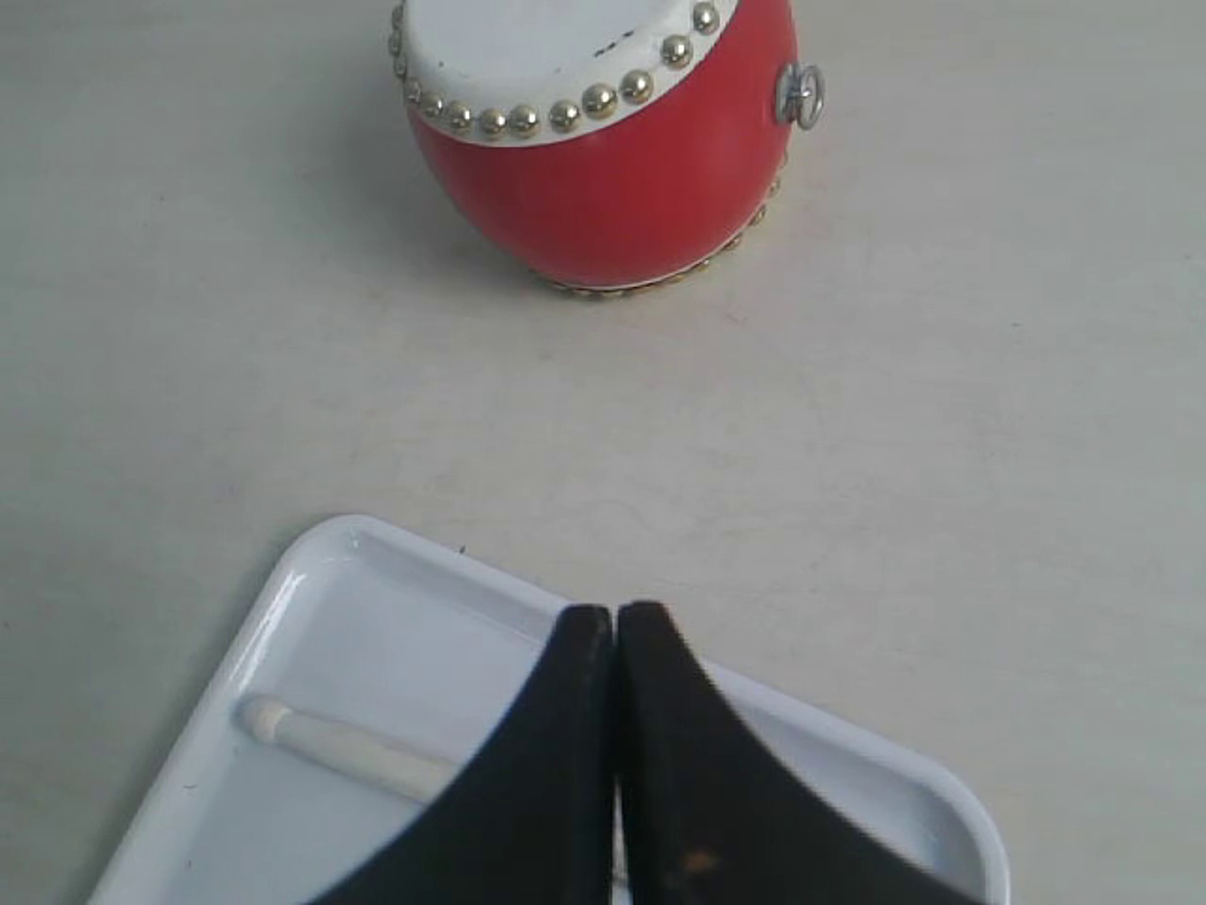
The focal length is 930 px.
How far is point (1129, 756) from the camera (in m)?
0.246
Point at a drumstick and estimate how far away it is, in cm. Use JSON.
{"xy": [362, 755], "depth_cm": 31.5}
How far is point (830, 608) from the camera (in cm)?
28.6
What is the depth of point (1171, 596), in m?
0.258
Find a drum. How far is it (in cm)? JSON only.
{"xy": [605, 136], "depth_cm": 29.3}
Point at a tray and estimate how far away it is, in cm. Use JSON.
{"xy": [379, 630], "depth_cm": 33.4}
